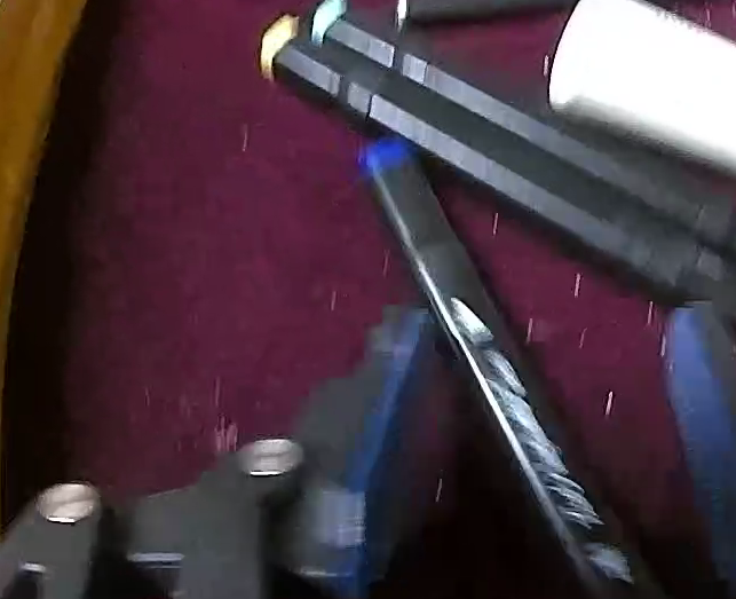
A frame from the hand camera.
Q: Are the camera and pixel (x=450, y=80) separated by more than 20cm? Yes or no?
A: no
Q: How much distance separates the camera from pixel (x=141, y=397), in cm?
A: ~14.9cm
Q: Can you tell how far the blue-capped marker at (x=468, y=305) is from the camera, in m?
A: ~0.146m
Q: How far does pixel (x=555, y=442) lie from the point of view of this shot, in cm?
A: ~13.4cm
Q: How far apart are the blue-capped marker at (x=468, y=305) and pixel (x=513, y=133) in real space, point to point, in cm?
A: ~4.4cm
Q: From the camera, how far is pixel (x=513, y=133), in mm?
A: ~159mm
